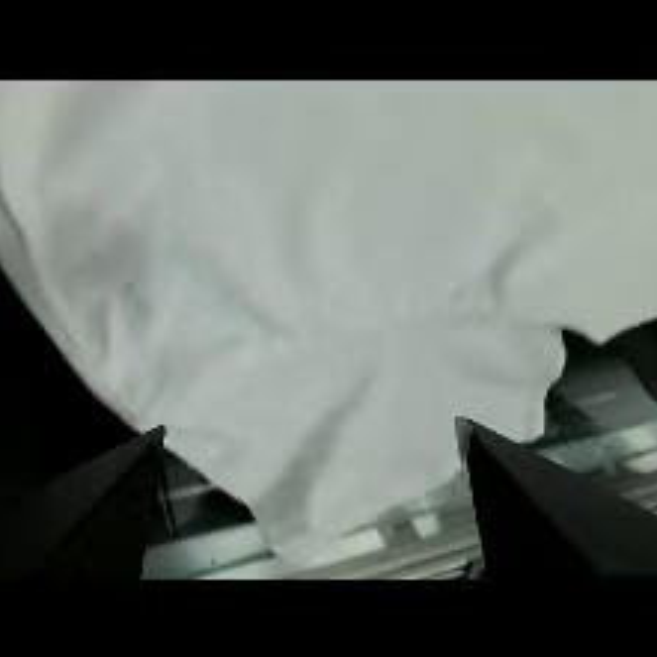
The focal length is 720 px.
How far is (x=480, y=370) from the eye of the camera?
396 millimetres

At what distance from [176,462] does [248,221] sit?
0.465 feet

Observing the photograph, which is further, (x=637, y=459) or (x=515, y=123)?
(x=637, y=459)

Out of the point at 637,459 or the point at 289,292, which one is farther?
the point at 637,459

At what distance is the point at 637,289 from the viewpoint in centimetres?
39.2

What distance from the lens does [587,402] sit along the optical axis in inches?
18.47

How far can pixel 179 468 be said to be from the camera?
36.0 cm

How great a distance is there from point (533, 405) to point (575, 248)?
11.9cm

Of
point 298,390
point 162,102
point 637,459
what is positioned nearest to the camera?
point 162,102

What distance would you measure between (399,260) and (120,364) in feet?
0.427

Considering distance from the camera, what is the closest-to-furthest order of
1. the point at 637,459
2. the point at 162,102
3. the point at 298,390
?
the point at 162,102 < the point at 298,390 < the point at 637,459

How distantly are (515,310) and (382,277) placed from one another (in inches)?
3.29

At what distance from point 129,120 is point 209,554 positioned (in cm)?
26.7

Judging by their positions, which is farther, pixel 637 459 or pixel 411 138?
pixel 637 459

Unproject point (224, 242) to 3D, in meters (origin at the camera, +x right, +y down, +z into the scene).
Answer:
(-0.041, -0.034, 0.280)

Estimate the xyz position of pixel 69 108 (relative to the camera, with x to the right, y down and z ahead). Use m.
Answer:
(-0.083, -0.071, 0.228)

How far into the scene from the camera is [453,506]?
1.575 ft

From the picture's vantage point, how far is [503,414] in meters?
0.433

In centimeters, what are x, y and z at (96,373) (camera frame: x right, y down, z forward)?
(-9.8, 1.9, 30.0)

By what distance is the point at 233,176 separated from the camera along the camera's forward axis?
0.866ft

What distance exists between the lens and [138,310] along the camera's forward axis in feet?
0.950

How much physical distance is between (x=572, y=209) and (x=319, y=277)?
0.415 feet

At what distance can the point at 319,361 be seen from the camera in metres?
0.344
